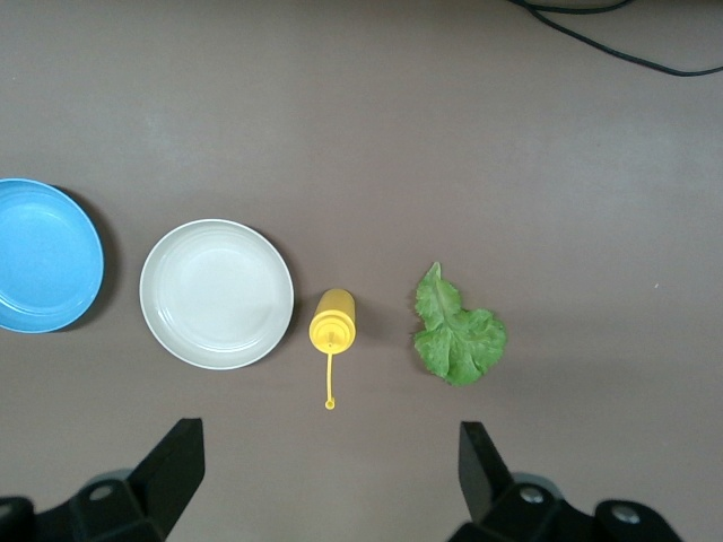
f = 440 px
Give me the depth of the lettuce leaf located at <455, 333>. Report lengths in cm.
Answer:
58.3 centimetres.
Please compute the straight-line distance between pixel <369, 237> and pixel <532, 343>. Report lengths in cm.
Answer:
26.9 centimetres.
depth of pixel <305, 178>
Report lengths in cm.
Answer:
56.5 centimetres.
